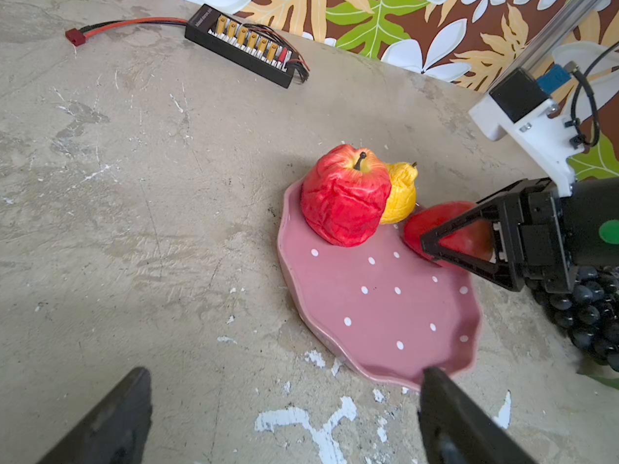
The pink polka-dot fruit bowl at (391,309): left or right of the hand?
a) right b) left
a
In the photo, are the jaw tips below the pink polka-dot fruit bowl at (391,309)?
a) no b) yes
b
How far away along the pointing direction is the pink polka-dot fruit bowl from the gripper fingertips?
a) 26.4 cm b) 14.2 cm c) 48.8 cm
b
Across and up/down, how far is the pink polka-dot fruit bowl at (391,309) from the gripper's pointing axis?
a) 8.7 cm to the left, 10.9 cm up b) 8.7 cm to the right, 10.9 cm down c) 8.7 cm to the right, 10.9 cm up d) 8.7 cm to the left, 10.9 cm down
b
